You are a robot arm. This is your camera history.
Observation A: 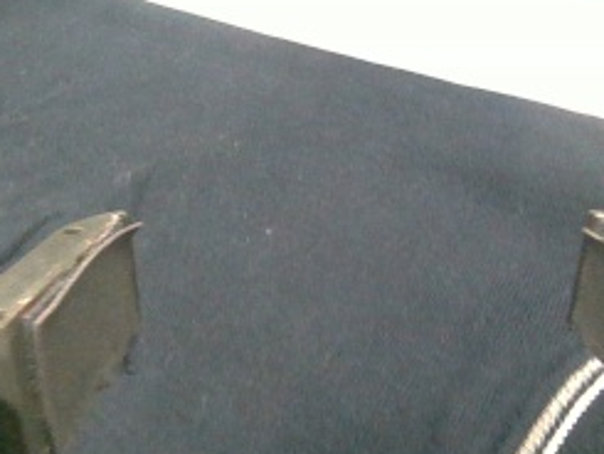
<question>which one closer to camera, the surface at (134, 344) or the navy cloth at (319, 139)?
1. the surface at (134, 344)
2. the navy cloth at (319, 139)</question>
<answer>1. the surface at (134, 344)</answer>
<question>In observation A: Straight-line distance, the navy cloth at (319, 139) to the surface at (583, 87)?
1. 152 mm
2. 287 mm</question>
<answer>1. 152 mm</answer>
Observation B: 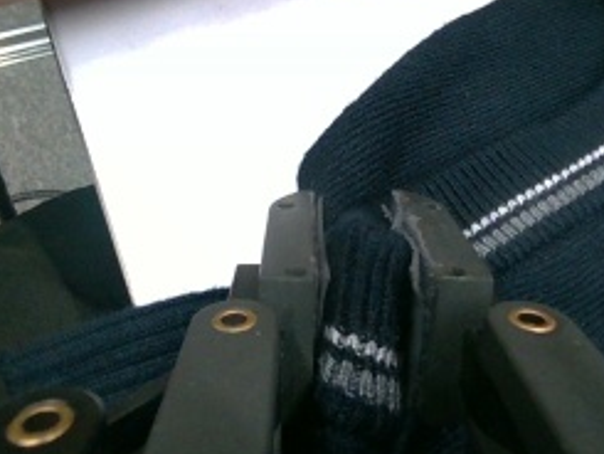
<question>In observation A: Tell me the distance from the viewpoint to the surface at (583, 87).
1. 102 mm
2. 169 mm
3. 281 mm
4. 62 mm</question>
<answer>3. 281 mm</answer>
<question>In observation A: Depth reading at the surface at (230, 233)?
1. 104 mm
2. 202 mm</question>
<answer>2. 202 mm</answer>
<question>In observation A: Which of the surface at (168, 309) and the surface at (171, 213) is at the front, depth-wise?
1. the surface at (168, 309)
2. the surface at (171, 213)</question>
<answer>1. the surface at (168, 309)</answer>
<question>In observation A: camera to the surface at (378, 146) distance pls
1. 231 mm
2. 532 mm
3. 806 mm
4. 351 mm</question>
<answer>1. 231 mm</answer>
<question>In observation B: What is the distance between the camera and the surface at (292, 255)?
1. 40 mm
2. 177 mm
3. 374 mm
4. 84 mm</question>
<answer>4. 84 mm</answer>
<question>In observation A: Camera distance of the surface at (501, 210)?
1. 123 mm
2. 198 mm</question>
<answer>2. 198 mm</answer>
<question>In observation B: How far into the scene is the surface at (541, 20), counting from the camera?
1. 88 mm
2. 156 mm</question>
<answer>2. 156 mm</answer>
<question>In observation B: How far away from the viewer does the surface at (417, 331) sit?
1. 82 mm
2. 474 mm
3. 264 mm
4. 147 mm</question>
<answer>1. 82 mm</answer>
